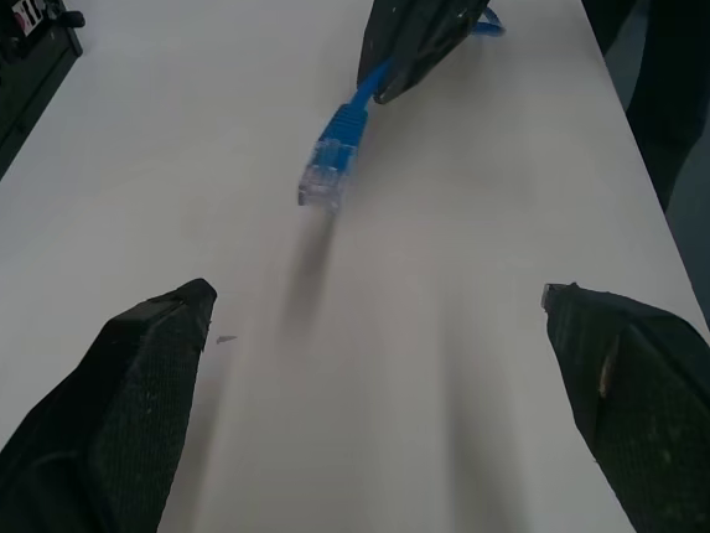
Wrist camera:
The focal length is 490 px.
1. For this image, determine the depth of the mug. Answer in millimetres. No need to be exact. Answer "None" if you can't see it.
None
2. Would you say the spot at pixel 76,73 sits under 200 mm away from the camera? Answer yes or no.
no
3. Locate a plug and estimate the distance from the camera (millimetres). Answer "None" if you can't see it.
322,176, 142 mm
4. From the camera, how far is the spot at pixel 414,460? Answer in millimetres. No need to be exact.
Close to 140 mm.
